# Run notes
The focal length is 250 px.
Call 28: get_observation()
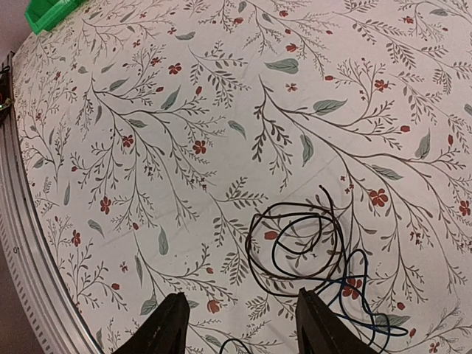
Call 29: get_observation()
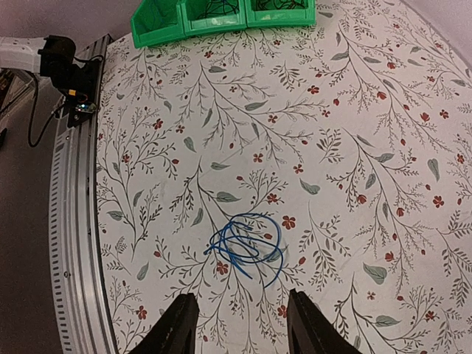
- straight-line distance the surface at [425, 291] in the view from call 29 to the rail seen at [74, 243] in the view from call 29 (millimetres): 510
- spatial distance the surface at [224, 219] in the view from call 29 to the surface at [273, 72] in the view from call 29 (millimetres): 239
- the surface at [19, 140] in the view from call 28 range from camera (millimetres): 330
